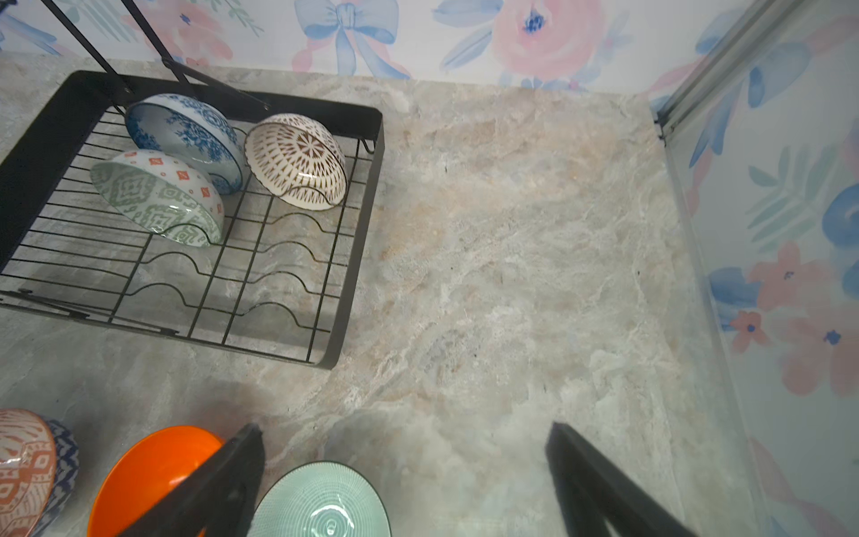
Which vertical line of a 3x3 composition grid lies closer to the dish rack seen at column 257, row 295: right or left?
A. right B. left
B
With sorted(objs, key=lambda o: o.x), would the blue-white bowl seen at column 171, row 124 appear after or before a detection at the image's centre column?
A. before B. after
A
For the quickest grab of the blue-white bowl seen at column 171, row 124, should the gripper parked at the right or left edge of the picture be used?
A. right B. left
B
